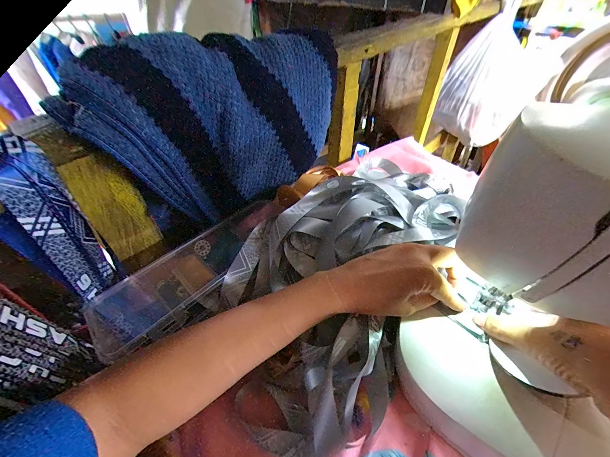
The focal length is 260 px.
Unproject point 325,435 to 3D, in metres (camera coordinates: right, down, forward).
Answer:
(0.018, 0.182, 0.232)

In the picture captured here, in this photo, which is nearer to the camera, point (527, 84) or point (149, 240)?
point (149, 240)

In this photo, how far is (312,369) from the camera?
280 mm

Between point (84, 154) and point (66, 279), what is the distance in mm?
126

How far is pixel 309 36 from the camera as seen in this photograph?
0.357m

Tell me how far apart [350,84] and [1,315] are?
1.757ft

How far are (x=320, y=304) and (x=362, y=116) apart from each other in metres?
2.105

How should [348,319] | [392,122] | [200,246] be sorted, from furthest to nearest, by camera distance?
[392,122], [200,246], [348,319]

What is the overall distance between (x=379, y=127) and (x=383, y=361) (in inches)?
78.41

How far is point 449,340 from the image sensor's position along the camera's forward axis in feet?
0.819

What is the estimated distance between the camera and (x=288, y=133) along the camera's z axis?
358 millimetres

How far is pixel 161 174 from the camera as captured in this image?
0.991 feet

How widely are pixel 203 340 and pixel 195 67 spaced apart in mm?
263

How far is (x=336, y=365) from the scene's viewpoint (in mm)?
260

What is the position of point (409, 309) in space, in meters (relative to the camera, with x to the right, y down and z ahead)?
(0.097, 0.075, 0.246)

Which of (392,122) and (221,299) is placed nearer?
(221,299)

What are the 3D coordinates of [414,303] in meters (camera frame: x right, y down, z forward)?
(0.103, 0.070, 0.249)

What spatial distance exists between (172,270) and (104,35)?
1.924m

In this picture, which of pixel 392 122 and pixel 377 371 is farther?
pixel 392 122

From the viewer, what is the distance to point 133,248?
36.2cm

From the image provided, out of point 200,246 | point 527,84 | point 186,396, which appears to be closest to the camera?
point 186,396

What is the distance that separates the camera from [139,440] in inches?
8.09

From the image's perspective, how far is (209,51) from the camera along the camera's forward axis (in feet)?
0.937
